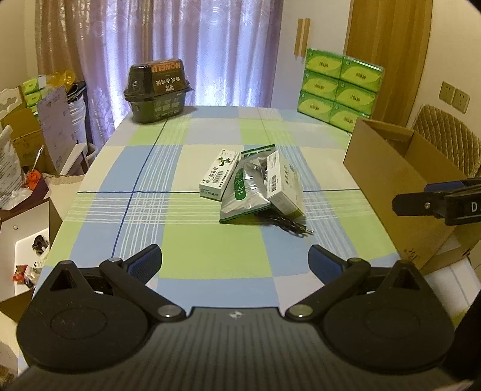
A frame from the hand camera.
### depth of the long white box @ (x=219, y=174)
about 0.394 meters

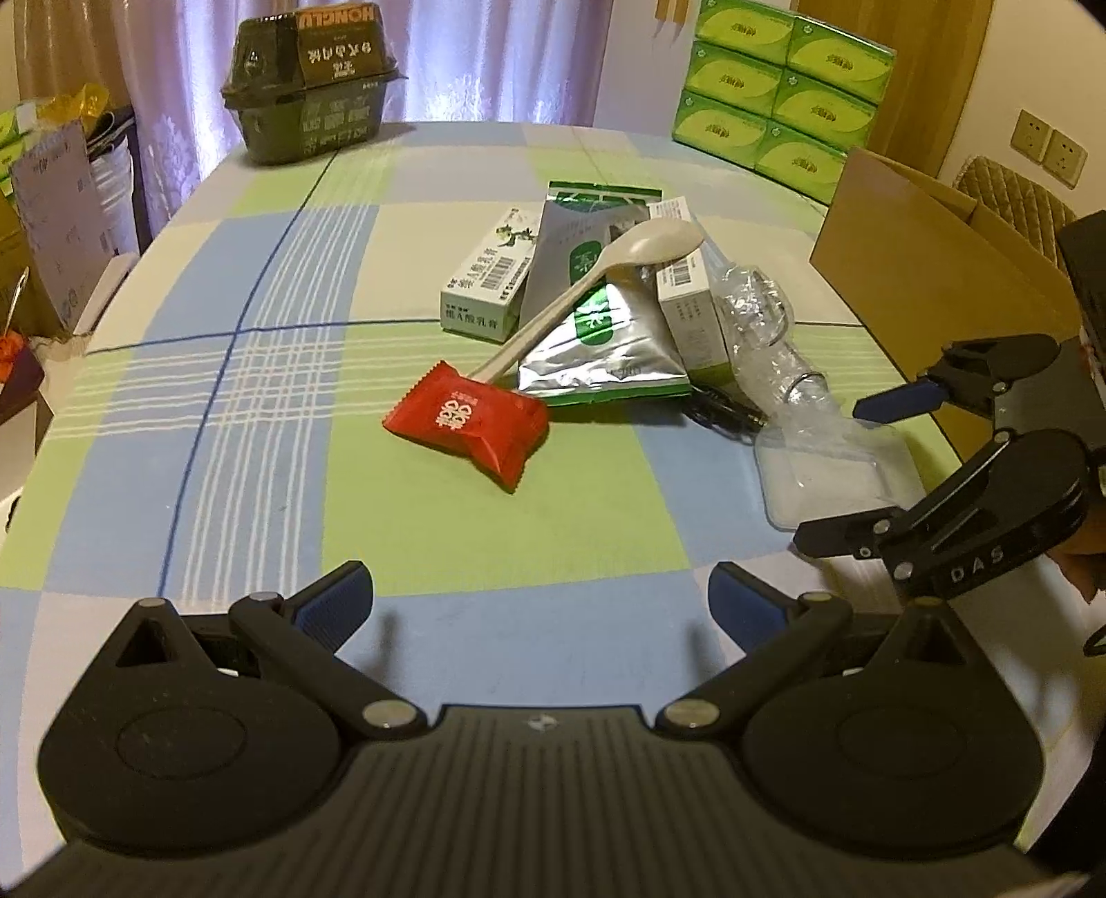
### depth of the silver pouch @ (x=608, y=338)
about 0.247 meters

